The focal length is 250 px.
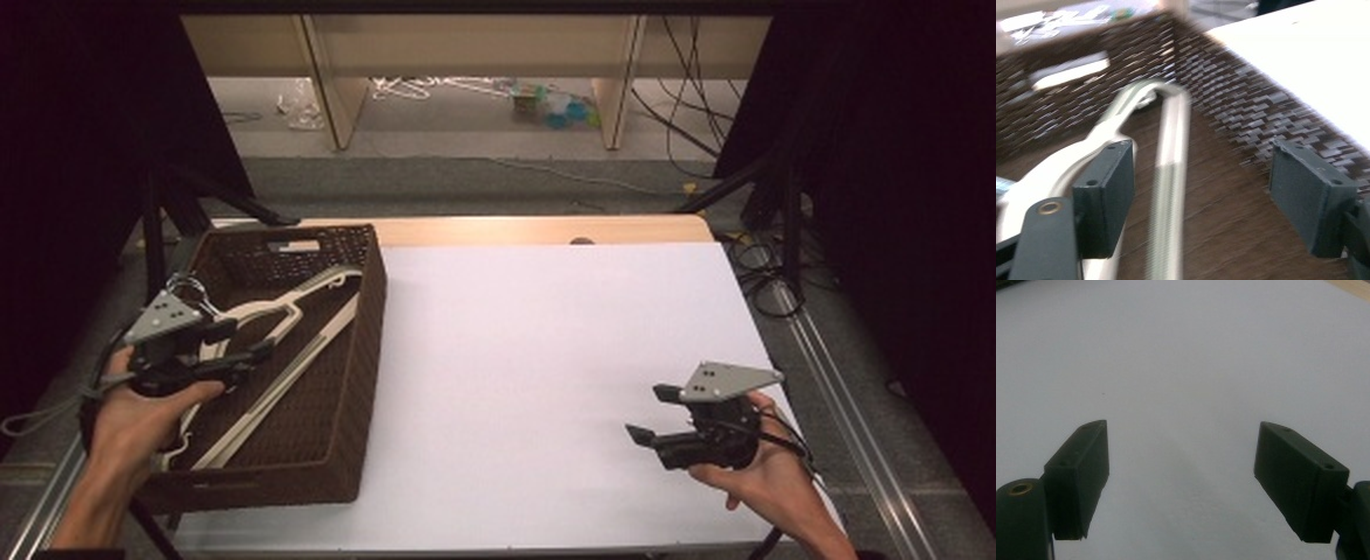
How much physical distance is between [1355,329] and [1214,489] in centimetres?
27.2

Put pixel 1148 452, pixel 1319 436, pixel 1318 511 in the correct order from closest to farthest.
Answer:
pixel 1318 511
pixel 1148 452
pixel 1319 436

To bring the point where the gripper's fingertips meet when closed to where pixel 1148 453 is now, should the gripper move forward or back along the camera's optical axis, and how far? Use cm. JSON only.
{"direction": "forward", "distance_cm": 9.5}

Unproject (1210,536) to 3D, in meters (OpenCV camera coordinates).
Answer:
(0.019, 0.081, 0.180)

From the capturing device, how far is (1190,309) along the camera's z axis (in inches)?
12.48

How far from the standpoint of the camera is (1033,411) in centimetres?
21.7

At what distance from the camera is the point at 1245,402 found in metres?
0.248

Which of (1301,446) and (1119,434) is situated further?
(1119,434)

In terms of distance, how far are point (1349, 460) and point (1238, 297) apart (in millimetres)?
234

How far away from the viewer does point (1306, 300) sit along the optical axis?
34.7cm

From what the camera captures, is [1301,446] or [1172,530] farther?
[1172,530]

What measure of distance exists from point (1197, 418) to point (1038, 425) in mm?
141

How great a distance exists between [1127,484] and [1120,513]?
22 millimetres

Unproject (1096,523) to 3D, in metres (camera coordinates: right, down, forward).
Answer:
(-0.061, 0.074, 0.175)

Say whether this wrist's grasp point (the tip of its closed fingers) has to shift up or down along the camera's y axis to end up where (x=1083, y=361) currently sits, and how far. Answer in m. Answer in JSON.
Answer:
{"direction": "up", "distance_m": 0.068}

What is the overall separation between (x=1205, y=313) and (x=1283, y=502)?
0.279 m

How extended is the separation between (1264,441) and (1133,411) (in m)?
0.151

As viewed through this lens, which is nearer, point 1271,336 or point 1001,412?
point 1001,412

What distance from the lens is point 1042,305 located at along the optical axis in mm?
297

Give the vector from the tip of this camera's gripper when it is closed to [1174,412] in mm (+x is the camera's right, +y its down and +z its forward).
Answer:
(-7, -13, 120)

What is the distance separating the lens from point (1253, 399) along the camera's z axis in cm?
25.0

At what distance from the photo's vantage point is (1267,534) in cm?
18.5

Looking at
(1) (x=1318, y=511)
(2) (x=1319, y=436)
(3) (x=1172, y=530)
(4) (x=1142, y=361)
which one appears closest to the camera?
(1) (x=1318, y=511)

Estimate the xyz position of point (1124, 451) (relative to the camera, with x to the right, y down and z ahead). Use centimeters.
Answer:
(-4.9, 2.6, 20.7)

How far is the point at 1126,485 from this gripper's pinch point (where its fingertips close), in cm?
10.0

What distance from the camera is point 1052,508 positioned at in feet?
0.216

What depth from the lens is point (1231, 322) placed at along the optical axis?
0.311m
